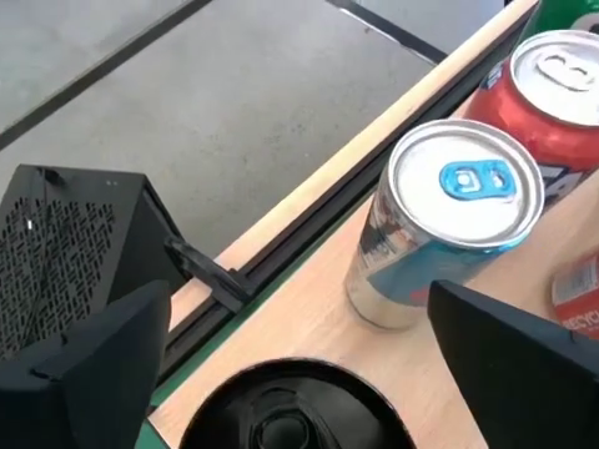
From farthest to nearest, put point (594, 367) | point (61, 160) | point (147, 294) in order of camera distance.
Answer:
1. point (61, 160)
2. point (147, 294)
3. point (594, 367)

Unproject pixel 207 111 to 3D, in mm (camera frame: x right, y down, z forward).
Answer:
(-338, -413, 1460)

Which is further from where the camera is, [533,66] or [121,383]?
[533,66]

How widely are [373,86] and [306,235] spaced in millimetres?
1347

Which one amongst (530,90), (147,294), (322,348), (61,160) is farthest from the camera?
(61,160)

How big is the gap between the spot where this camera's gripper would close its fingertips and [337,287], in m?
0.161

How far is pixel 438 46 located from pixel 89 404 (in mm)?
1825

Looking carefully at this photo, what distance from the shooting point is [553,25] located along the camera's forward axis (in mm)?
249

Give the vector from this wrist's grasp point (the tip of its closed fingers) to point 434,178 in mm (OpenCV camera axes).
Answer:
(49, -37, 43)

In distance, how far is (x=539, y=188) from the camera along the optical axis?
0.489ft

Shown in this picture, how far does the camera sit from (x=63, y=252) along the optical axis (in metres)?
0.593

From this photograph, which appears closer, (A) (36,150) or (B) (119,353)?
(B) (119,353)

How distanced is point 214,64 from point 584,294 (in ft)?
5.203

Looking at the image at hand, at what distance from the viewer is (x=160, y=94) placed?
150.3 cm

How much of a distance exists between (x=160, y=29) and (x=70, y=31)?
0.398 meters

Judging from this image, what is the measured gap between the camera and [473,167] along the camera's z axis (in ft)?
0.502

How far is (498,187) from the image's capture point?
15.1cm

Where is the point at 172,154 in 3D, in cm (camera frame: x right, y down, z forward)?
(-44.0, -24.4, 136.8)

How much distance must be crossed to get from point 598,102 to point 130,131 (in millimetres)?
1470

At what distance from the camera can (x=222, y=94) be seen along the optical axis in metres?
1.502

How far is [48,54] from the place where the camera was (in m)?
1.605

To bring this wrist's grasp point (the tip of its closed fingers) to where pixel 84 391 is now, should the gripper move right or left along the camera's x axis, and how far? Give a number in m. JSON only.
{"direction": "left", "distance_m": 0.035}

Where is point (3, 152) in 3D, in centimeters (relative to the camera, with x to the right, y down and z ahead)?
(-108.0, -26.2, 137.3)

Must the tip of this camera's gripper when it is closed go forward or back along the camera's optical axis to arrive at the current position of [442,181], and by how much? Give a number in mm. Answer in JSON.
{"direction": "forward", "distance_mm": 41}

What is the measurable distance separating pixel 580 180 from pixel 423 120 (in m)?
0.166

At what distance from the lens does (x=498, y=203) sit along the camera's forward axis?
149 mm
